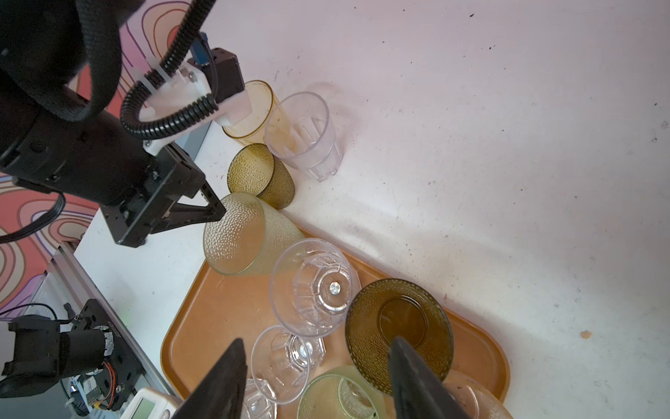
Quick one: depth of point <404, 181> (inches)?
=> 12.6 inches
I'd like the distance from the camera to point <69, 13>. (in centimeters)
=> 9.1 centimeters
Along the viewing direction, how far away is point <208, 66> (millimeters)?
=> 171 millimeters
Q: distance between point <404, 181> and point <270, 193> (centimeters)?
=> 16.9 centimeters
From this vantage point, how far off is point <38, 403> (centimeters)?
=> 40.8 centimeters
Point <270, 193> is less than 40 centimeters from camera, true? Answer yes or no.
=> yes
